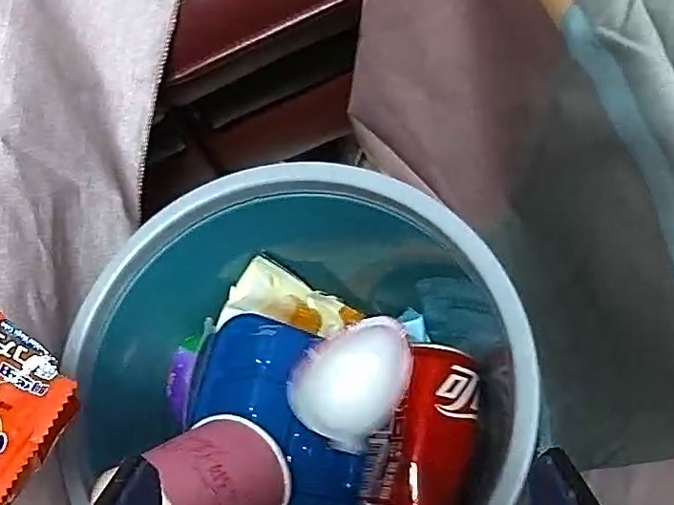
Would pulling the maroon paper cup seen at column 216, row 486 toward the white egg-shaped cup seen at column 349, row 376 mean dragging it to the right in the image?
Yes.
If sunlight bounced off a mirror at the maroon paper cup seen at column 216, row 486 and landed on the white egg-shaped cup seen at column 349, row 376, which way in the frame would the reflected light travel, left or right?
Right.
